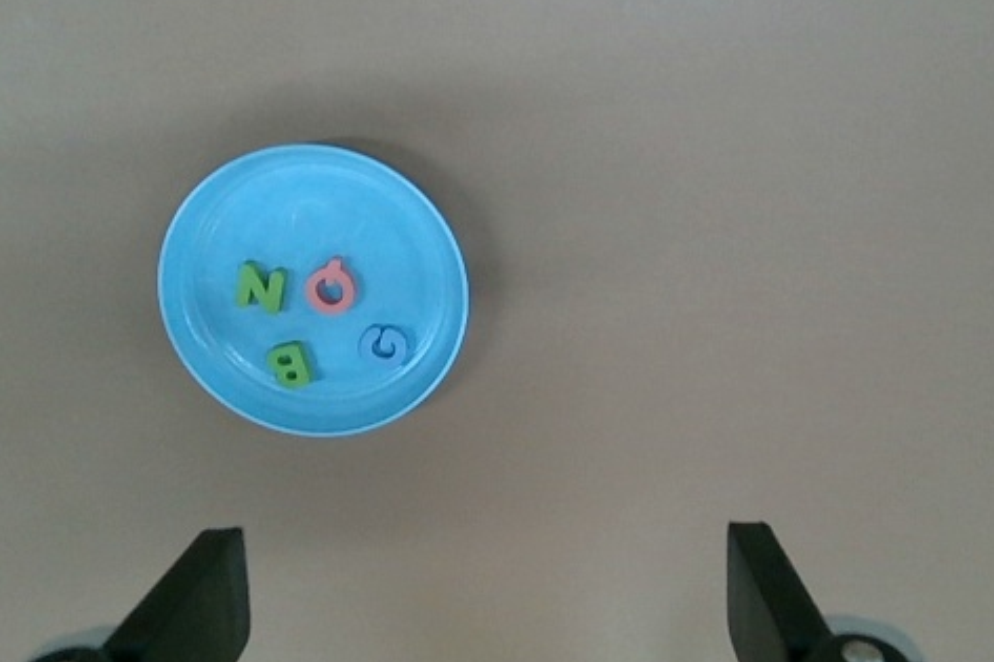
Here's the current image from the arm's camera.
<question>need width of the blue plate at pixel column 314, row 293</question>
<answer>19.7 cm</answer>
